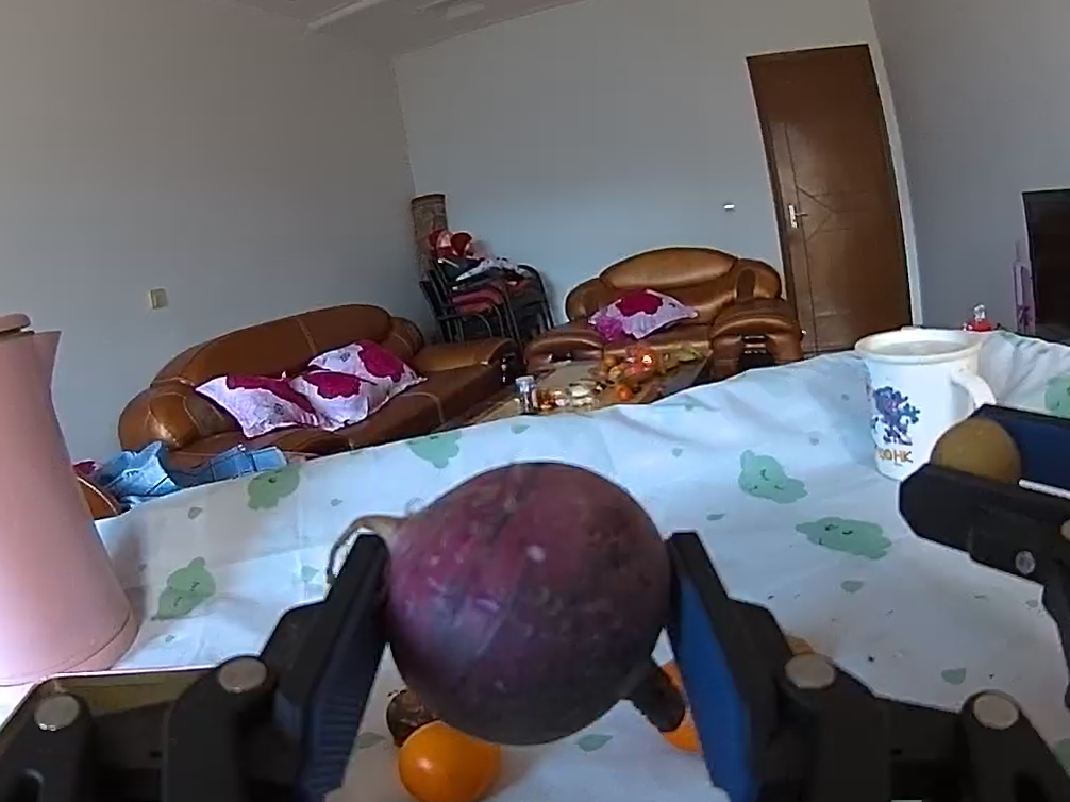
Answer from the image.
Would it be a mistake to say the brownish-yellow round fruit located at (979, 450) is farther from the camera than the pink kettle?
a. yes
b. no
a
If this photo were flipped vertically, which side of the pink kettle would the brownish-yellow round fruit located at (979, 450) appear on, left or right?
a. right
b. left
a
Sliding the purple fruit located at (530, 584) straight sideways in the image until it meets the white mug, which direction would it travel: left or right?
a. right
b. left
a
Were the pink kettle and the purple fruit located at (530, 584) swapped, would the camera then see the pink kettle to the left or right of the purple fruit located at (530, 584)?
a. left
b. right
b
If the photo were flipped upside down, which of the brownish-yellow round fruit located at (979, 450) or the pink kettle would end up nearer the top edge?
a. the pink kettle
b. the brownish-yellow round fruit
a
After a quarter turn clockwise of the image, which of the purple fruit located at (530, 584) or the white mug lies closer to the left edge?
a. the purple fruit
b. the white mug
a
